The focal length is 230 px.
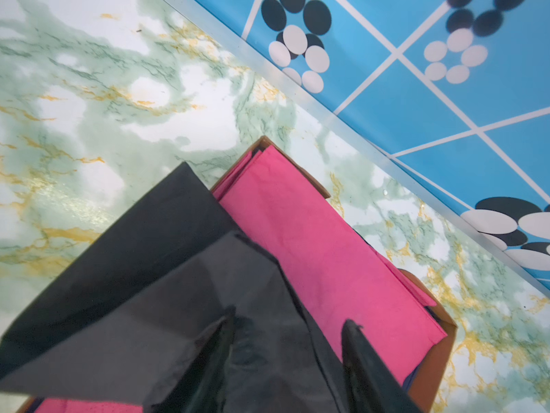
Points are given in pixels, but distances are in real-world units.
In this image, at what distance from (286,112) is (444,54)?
128mm

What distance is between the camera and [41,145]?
16.0 cm

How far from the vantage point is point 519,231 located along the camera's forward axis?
0.273m

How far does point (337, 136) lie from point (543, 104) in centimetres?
15.0

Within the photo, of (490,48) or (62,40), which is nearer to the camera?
(490,48)

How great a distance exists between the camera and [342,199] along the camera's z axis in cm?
22.9

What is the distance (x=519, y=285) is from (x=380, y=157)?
258 millimetres

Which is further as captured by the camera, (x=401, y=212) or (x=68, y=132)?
(x=401, y=212)

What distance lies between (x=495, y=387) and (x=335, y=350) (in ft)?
0.868

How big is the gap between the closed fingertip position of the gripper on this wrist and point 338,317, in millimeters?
85

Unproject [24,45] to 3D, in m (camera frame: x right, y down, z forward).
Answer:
(-0.174, -0.104, 0.163)

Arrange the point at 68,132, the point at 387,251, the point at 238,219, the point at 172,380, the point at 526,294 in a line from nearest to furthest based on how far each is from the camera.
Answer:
the point at 172,380
the point at 238,219
the point at 68,132
the point at 387,251
the point at 526,294

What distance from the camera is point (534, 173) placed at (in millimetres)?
205

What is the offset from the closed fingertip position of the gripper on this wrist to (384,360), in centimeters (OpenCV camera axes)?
(8.1, 6.2, 8.2)

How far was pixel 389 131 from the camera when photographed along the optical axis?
0.820 feet

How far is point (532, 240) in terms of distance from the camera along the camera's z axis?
27.3 centimetres

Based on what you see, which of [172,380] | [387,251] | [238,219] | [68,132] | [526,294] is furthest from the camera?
[526,294]

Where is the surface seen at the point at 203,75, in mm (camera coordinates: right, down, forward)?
(-61, -106, 200)

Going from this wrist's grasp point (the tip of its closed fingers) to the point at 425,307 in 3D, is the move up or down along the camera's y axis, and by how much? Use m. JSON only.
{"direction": "down", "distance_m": 0.030}

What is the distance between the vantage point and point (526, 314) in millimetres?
298

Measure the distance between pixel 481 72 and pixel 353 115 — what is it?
4.34 inches

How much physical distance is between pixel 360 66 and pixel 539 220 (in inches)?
10.12

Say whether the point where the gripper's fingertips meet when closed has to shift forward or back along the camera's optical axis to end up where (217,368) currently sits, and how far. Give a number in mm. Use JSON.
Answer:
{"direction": "back", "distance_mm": 26}

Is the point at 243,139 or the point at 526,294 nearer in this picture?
the point at 243,139

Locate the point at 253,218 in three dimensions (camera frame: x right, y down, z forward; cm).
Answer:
(-1.3, 0.7, 14.6)

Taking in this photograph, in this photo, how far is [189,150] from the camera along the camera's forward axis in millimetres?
190

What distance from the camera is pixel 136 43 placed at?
0.185 meters
